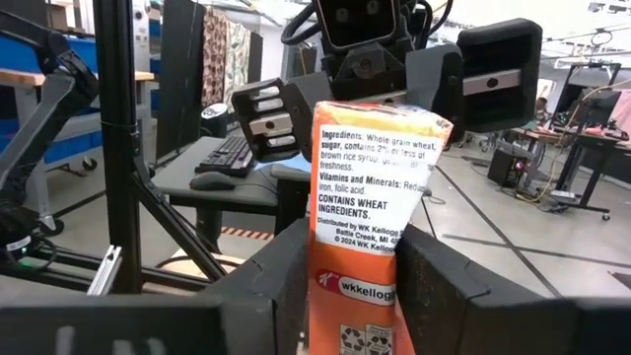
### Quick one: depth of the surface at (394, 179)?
8.6 cm

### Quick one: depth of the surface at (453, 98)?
17.7 cm

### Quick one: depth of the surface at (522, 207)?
381.2 cm

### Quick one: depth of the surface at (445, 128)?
8.1 cm

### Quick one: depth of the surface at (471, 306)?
5.8 cm

